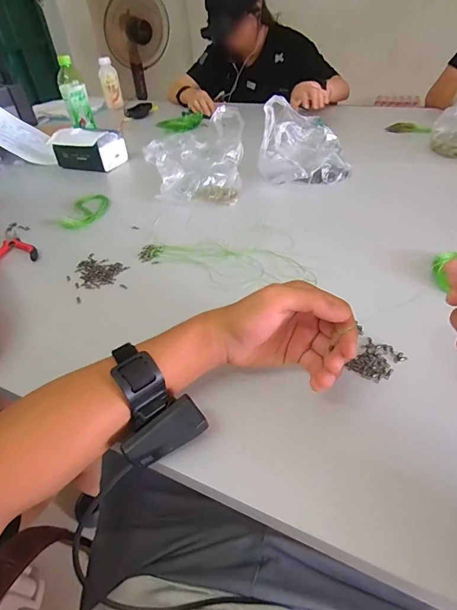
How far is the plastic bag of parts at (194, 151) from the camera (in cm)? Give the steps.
Edge pixels: (143, 153), (243, 153)
Real span ~ 18.8 cm
Span in the image = 243 - 143 = 100 px
Focal length ~ 380 px
Distance from the camera = focal length * real span / span in the image = 380 * 18.8 / 100 = 71.4 cm
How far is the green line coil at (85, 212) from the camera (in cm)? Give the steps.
Edge pixels: (66, 229), (103, 195)
Real span ~ 9.6 cm
Span in the image = sqrt((103 - 66)**2 + (229 - 195)**2) = 50 px
Distance from the camera = focal length * real span / span in the image = 380 * 9.6 / 50 = 73.0 cm
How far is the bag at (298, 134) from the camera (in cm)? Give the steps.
Edge pixels: (257, 165), (350, 165)
Real span ~ 17.2 cm
Span in the image = 350 - 257 = 93 px
Distance from the camera = focal length * real span / span in the image = 380 * 17.2 / 93 = 70.3 cm
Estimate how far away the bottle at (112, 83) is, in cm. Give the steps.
Edge pixels: (103, 56), (116, 109)
Real span ~ 19.1 cm
Span in the image = sqrt((116 - 103)**2 + (109 - 56)**2) = 55 px
Distance from the camera = focal length * real span / span in the image = 380 * 19.1 / 55 = 132.0 cm
